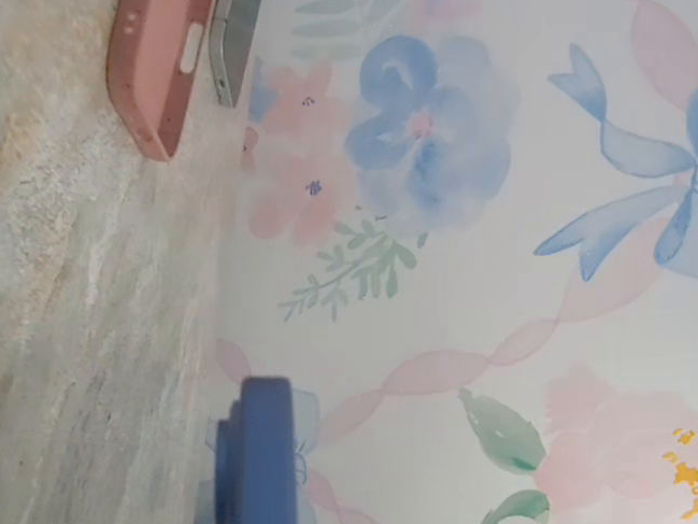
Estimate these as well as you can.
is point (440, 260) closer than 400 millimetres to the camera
No.
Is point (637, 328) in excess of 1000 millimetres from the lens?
No.
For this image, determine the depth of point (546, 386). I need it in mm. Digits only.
639
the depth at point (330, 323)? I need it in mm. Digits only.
636
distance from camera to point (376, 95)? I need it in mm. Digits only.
608
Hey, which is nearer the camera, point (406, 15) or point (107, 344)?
point (107, 344)
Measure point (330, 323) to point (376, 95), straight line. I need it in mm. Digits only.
185
